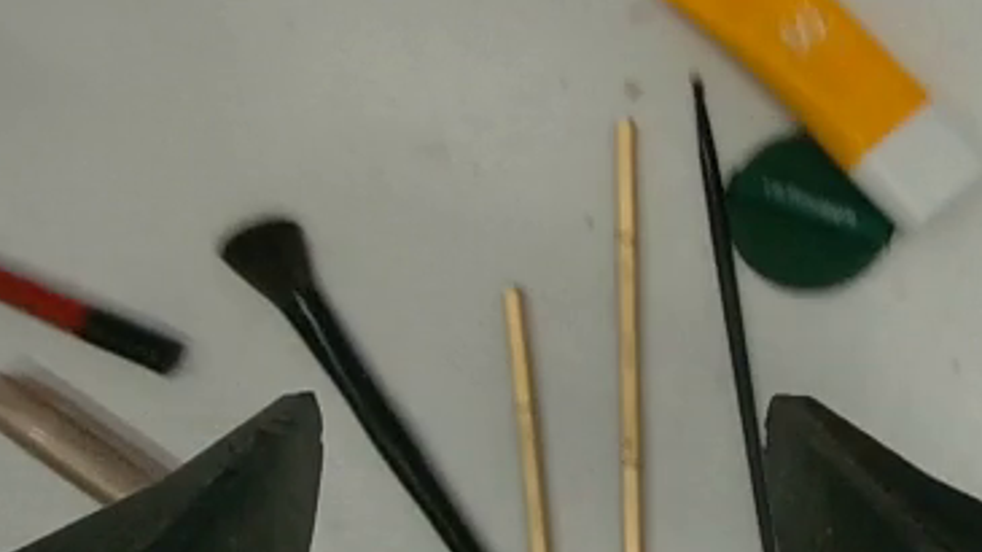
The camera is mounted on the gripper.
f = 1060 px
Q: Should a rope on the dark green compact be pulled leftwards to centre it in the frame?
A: Yes
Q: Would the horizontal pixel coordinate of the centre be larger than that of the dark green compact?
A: No
